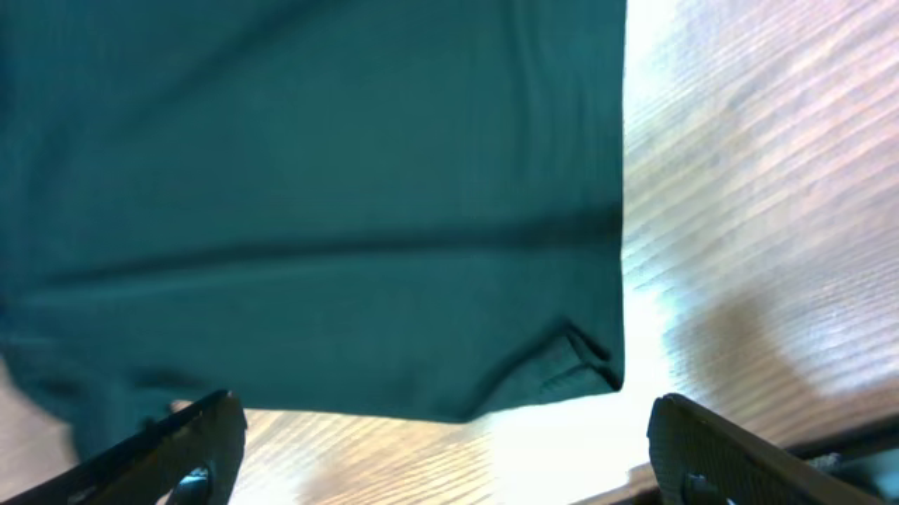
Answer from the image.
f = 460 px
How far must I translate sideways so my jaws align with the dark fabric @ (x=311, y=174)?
93mm left.
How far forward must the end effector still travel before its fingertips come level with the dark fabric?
232mm.
